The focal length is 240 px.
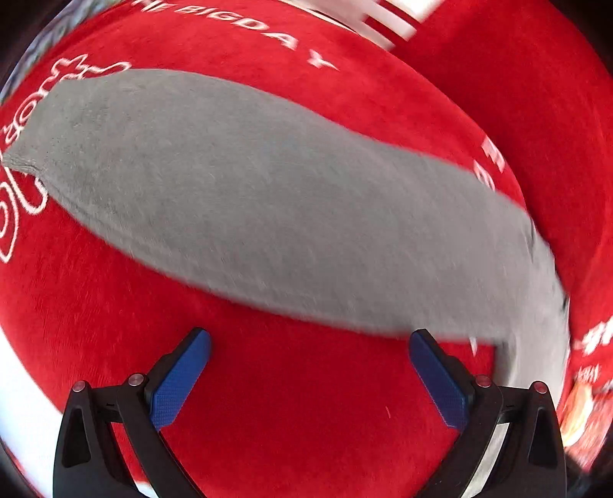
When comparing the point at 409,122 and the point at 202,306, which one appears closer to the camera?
the point at 202,306

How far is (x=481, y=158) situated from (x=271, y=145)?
0.171m

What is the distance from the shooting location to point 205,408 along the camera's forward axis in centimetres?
7.8

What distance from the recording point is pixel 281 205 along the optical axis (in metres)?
0.094

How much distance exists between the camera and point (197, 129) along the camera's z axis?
90 millimetres

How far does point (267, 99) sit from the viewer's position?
102 millimetres

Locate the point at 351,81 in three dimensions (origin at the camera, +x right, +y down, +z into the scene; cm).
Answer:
(2.9, -12.1, 12.7)

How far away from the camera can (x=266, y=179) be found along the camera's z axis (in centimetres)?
9.4

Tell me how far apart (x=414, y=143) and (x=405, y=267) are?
8.5 centimetres

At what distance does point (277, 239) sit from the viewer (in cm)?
9.1

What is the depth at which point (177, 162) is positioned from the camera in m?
0.086

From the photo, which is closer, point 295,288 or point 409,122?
point 295,288

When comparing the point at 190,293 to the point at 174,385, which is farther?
the point at 190,293

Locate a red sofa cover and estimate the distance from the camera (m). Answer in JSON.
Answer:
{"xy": [291, 421], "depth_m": 0.083}

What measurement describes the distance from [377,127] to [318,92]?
0.042m

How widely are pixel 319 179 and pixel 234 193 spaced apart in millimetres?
37

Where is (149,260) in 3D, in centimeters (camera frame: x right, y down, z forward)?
(-6.4, 0.0, 8.1)

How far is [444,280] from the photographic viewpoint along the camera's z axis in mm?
103
